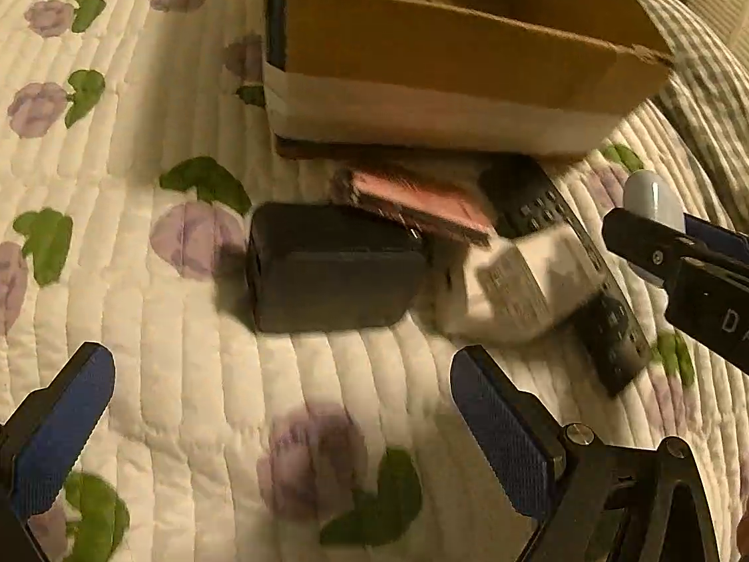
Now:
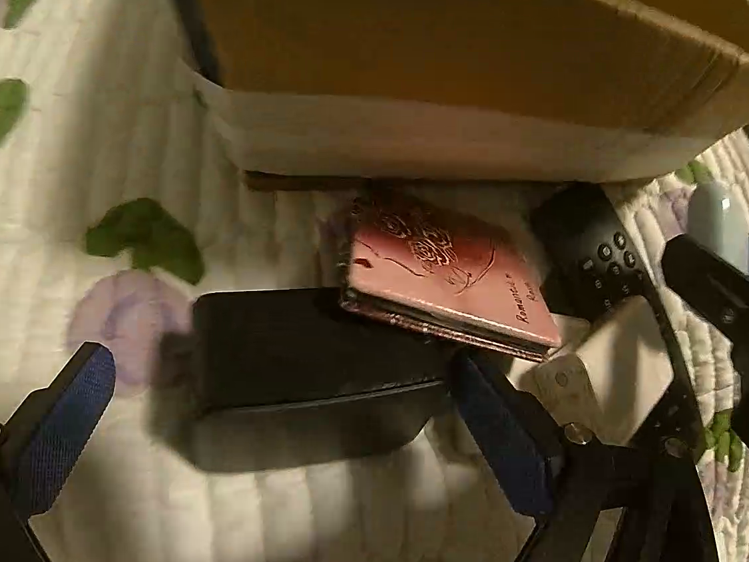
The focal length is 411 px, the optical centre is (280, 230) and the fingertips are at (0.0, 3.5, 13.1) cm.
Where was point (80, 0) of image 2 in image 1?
[138, 16]
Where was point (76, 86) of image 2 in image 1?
[143, 78]
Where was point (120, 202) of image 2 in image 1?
[187, 158]
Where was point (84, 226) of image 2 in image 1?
[158, 173]
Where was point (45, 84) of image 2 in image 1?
[116, 75]
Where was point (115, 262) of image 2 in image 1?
[185, 195]
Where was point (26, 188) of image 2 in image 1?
[106, 147]
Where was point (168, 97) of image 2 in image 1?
[217, 90]
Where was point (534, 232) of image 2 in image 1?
[485, 192]
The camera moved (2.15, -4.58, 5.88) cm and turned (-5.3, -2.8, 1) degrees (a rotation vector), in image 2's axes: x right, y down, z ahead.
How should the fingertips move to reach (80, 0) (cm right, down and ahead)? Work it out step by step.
Same point in image 1: (138, 16)
Lens distortion: too large to triangulate
Depth by eye ≈ 19.2 cm
Right of the camera ≈ -11.7 cm
Down from the camera ≈ -13.4 cm
From the fingertips = (right, down, depth) - fingertips = (-11.7, -13.4, 19.2) - (0.0, 3.5, 13.1) = (-11.7, -16.9, 6.1) cm
Between the fingers? no
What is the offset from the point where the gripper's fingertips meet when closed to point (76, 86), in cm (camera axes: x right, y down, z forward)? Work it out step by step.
Same point in image 1: (143, 78)
Lens distortion: too large to triangulate
Depth by eye ≈ 16.8 cm
Right of the camera ≈ -9.7 cm
Down from the camera ≈ -6.8 cm
From the fingertips = (right, down, depth) - fingertips = (-9.7, -6.8, 16.8) - (0.0, 3.5, 13.1) = (-9.7, -10.3, 3.7) cm
Between the fingers? no
